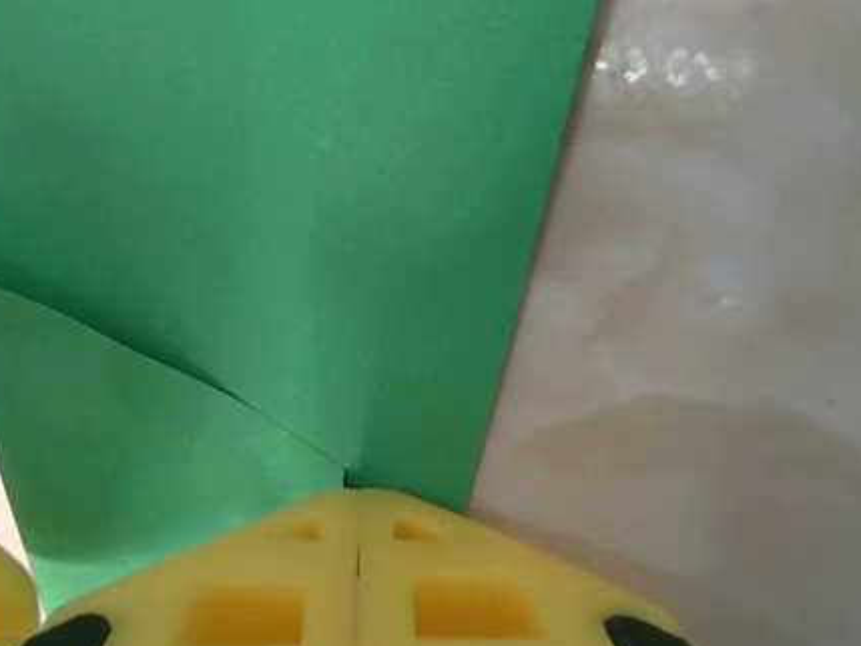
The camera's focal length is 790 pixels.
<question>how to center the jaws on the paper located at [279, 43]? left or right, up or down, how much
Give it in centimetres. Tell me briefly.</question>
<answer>Shift 0.9 centimeters to the left and 5.4 centimeters up.</answer>
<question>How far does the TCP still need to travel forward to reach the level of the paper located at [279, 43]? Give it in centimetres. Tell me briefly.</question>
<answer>1.6 centimeters along the approach axis.</answer>
